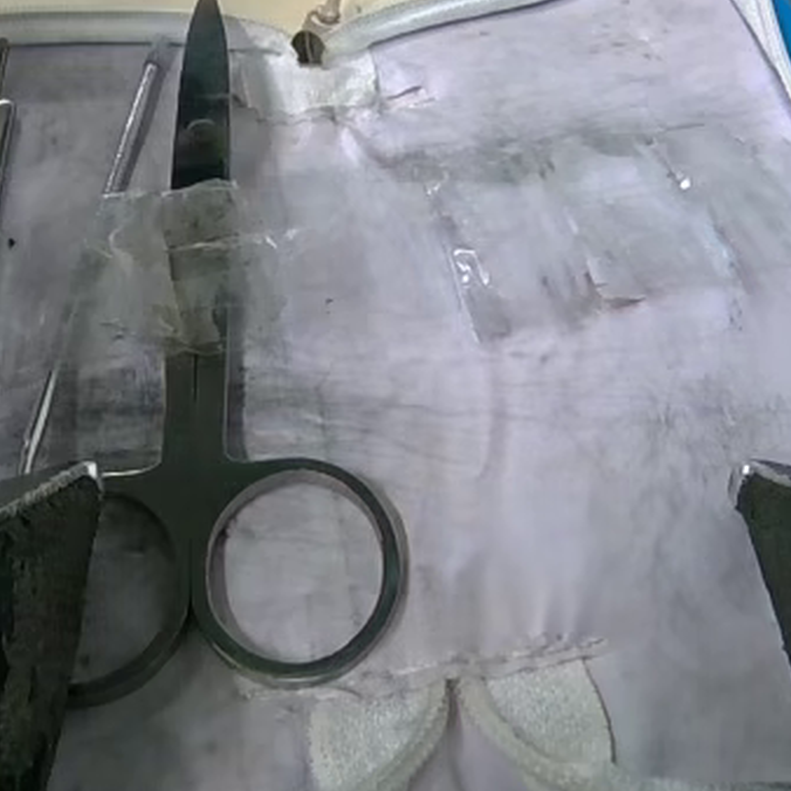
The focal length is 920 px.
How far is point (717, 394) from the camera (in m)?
0.109
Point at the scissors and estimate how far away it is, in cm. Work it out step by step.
Position in the image: (197, 485)
Opposite edges: (105, 494), (403, 541)
Apparent span = √((403 - 105)² + (541 - 494)²) = 302 px
Actual span ≈ 3.3 cm
Distance = focal length × actual span / apparent span = 920 × 3.3 / 302 = 10.1 cm
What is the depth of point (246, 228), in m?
0.125
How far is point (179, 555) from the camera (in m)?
0.095
